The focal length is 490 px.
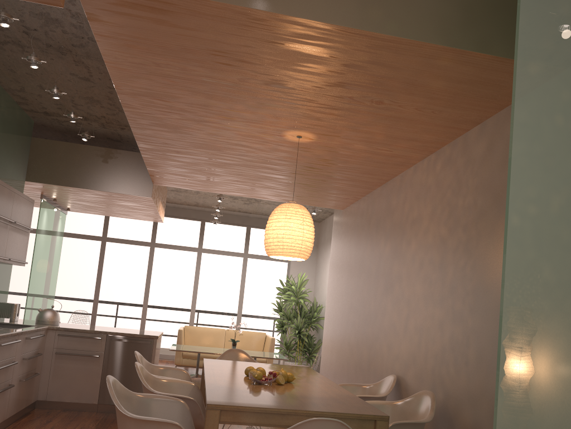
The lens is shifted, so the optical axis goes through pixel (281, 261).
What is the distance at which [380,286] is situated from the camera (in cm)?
510

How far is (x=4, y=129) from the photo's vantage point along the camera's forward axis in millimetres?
5428

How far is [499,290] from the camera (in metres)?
3.06

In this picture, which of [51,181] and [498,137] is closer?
[498,137]

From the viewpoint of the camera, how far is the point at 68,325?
19.3 ft

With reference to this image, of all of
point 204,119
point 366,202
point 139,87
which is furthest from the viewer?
point 366,202

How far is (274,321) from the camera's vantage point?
10.1 metres

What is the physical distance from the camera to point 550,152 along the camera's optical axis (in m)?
1.43

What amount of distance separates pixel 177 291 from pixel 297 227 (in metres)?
7.33

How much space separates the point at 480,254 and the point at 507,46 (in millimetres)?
1303

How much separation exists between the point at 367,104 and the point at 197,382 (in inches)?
235

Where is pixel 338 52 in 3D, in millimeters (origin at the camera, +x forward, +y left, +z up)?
(2743, -318, 1166)

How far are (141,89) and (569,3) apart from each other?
9.15 feet

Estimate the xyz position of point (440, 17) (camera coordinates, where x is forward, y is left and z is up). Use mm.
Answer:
(2580, -831, 1281)

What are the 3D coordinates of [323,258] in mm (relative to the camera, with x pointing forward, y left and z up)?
(10681, -895, 75)

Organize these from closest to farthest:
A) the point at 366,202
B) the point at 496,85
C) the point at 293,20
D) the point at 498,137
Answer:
the point at 293,20
the point at 496,85
the point at 498,137
the point at 366,202

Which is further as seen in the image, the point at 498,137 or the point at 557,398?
the point at 498,137

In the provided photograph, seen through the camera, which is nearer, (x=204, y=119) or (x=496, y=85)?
(x=496, y=85)

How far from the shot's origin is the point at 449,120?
3509mm

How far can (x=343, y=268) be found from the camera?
21.4 feet

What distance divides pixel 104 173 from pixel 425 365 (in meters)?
4.66

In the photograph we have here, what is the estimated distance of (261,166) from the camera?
201 inches

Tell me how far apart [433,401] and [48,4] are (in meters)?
3.26
